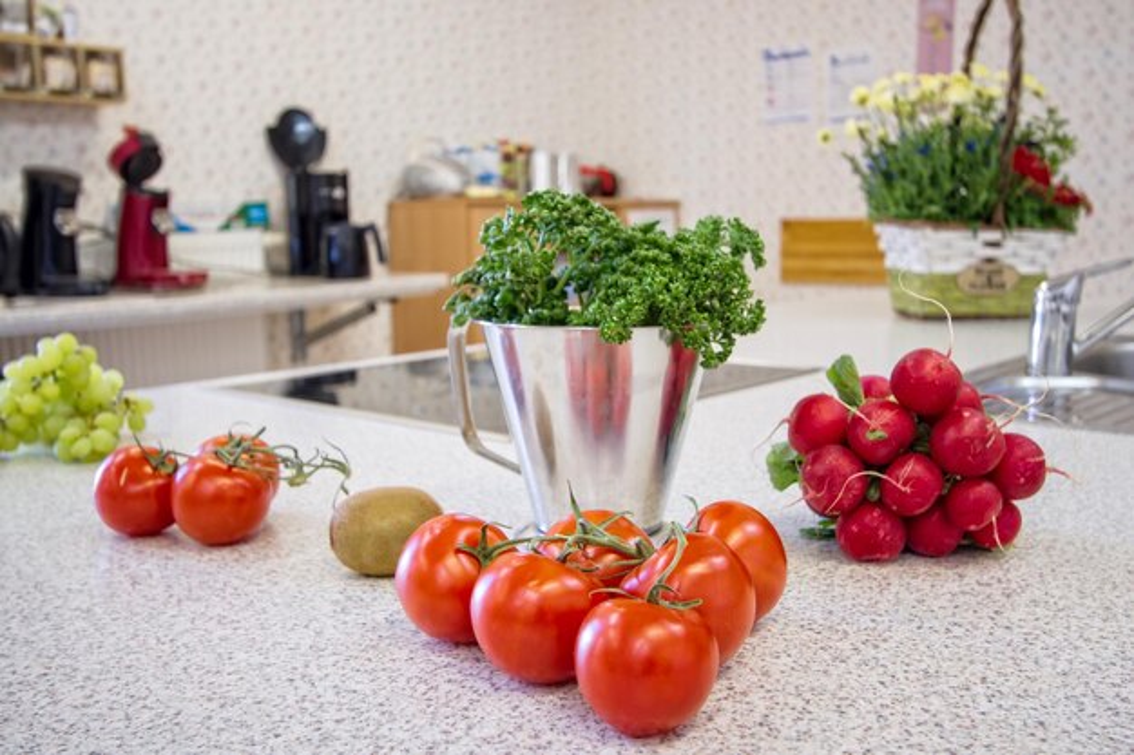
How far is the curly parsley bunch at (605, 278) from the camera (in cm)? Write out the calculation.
Opposite edges: (463, 269), (766, 320)
Real span ≈ 19.8 cm
Span in the image = √((766 - 463)² + (320 - 269)²) = 307 px
Focal length ≈ 1100 px
Distance from the camera = focal length × real span / span in the image = 1100 × 19.8 / 307 = 70.9 cm
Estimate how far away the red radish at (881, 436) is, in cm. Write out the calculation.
Opposite edges: (847, 432), (916, 432)
Real span ≈ 4.6 cm
Span in the image = 916 - 847 = 69 px
Distance from the camera = focal length × real span / span in the image = 1100 × 4.6 / 69 = 73.3 cm
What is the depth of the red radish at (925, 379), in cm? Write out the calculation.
Opposite edges: (889, 382), (962, 382)
Real span ≈ 4.9 cm
Span in the image = 962 - 889 = 73 px
Distance from the camera = focal length × real span / span in the image = 1100 × 4.9 / 73 = 73.8 cm
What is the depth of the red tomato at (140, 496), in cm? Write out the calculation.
Opposite edges: (135, 444), (135, 538)
Real span ≈ 7.3 cm
Span in the image = 538 - 444 = 94 px
Distance from the camera = focal length × real span / span in the image = 1100 × 7.3 / 94 = 85.4 cm
